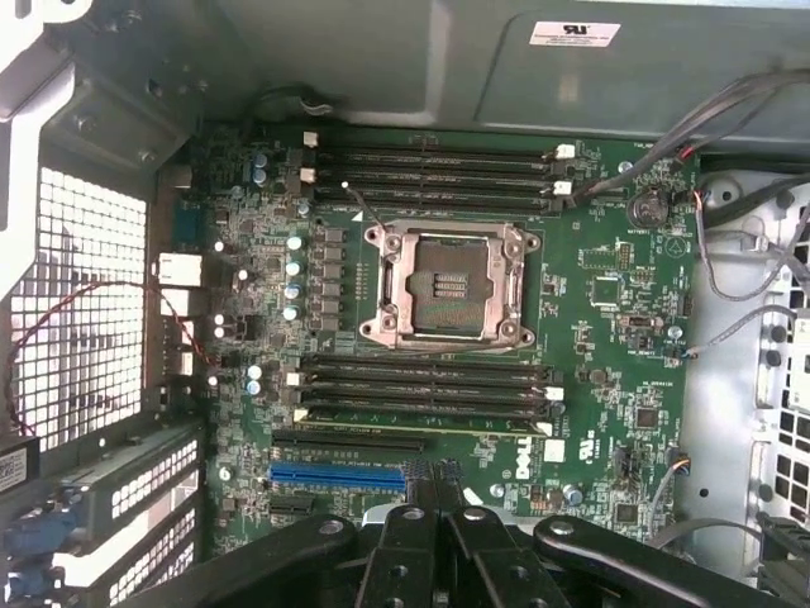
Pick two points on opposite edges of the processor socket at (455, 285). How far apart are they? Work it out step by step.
Actual size ≈ 8.3 cm
Opposite edges: (379, 283), (522, 288)
Apparent size = √((522 - 379)² + (288 - 283)²) = 143 px
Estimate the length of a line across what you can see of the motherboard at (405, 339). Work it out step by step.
Actual size ≈ 28.7 cm
Opposite edges: (204, 339), (685, 339)
Apparent size = 685 - 204 = 481 px
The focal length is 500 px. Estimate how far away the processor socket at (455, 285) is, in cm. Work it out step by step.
Depth = focal length · actual size / apparent size = 500 · 8.3 / 143 = 29.0 cm
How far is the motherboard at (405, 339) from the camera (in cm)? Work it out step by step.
Depth = focal length · actual size / apparent size = 500 · 28.7 / 481 = 29.8 cm
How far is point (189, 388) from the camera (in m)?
0.293
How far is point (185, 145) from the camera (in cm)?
28.4
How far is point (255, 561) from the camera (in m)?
0.083
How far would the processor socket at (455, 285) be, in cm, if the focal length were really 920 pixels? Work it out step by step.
Depth = focal length · actual size / apparent size = 920 · 8.3 / 143 = 53.4 cm
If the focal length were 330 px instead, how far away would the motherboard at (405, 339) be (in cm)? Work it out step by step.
Depth = focal length · actual size / apparent size = 330 · 28.7 / 481 = 19.7 cm
